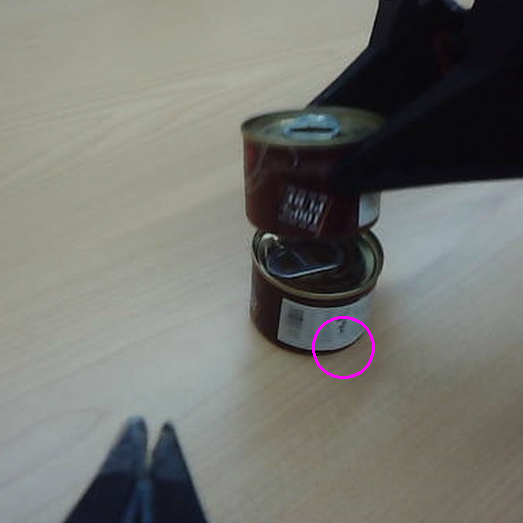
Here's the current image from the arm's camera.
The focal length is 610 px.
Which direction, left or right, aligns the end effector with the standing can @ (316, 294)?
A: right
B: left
A
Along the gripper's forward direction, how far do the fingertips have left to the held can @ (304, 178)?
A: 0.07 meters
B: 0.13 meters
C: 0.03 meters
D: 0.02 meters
B
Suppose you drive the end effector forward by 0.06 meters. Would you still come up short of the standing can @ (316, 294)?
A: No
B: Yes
B
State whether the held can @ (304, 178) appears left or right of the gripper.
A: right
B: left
A
